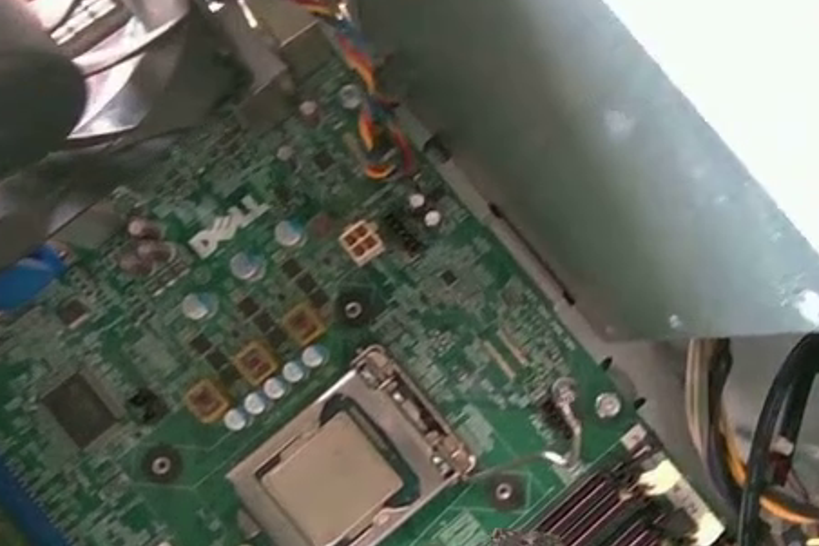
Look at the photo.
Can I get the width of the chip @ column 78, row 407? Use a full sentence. The width across the chip @ column 78, row 407 works out to 20 millimeters.
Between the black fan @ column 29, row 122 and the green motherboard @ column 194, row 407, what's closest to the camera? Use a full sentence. Of the black fan @ column 29, row 122 and the green motherboard @ column 194, row 407, the lower depth value goes to the black fan.
